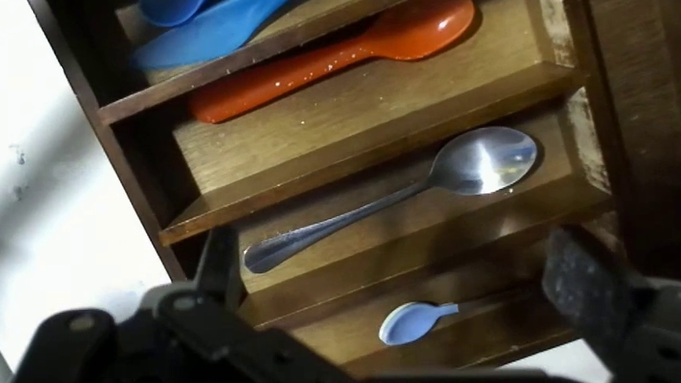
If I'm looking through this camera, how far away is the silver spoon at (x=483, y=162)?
13.3 inches from the camera.
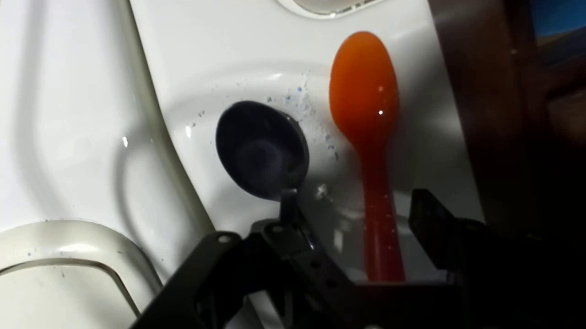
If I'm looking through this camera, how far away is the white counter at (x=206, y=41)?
6.6 inches from the camera.
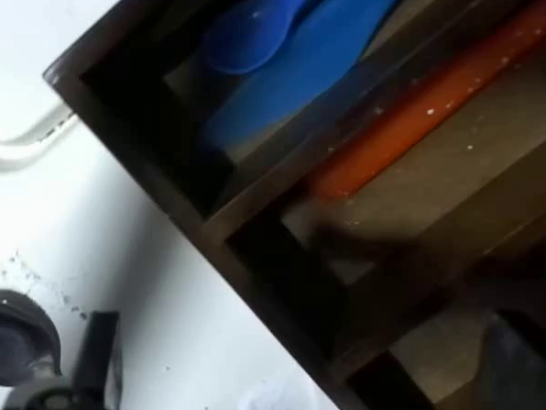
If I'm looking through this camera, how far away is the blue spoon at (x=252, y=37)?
9.4 inches from the camera.
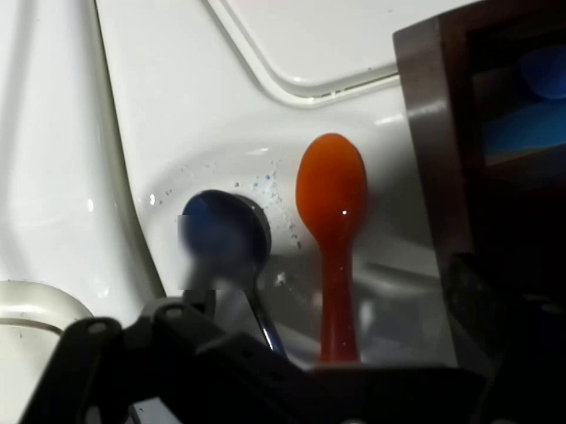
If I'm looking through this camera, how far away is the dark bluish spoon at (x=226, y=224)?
7.7 inches from the camera.
